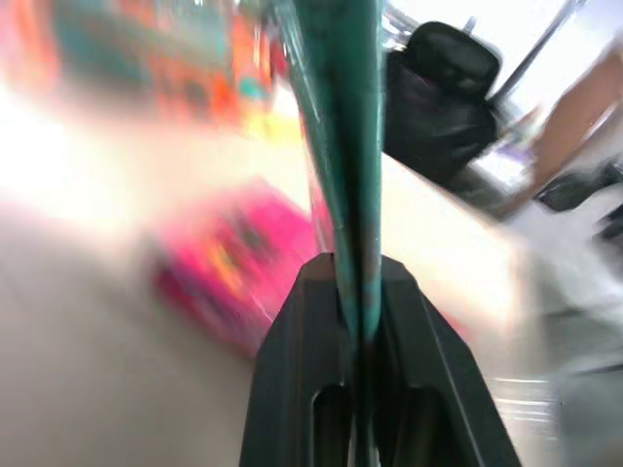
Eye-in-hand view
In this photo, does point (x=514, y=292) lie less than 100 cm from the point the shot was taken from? Yes.
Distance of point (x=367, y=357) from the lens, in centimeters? 6.8 cm.
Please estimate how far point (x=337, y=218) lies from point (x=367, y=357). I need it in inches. 1.0 in.
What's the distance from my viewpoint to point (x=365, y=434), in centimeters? 6.8 cm.
